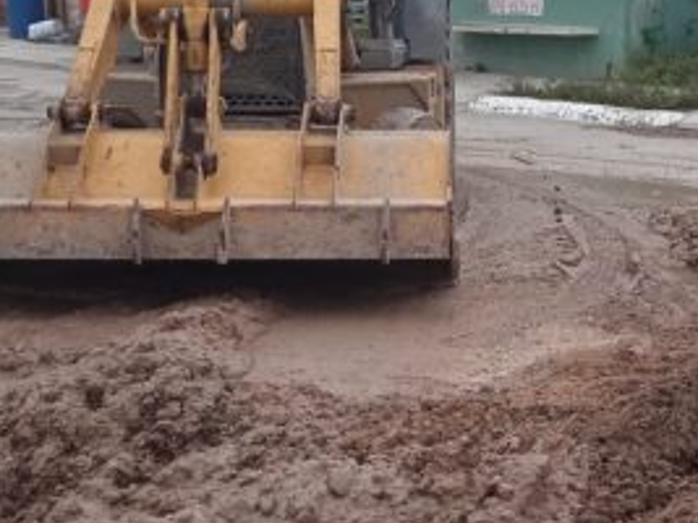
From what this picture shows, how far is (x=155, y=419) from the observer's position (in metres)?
6.60

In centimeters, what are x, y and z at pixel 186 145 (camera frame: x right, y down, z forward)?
(-70, -51, 804)

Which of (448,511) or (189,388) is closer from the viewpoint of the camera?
(448,511)

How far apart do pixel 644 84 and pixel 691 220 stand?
414 inches

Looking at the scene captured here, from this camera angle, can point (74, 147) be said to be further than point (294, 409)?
Yes

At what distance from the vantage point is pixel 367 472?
5833 millimetres

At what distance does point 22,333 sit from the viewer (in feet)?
27.1

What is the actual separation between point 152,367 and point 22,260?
4.60 ft

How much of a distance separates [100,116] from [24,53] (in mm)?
22546

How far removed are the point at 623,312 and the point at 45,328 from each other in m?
2.66

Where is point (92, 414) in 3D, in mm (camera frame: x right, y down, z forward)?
(-926, 557, 6708)

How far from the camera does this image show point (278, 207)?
7.85 metres

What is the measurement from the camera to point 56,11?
3519 cm

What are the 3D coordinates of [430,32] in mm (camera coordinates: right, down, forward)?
(455, -1276, 10172)

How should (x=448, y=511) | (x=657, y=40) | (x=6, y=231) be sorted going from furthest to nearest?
1. (x=657, y=40)
2. (x=6, y=231)
3. (x=448, y=511)

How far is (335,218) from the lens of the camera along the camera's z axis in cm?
783

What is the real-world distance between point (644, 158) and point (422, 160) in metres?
8.21

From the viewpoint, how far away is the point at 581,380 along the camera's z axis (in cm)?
715

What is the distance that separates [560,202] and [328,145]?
4.07m

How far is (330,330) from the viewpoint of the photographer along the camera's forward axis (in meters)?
7.93

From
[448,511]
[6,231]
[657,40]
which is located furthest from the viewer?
[657,40]

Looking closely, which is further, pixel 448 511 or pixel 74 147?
pixel 74 147

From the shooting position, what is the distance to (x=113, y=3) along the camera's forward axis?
855 centimetres
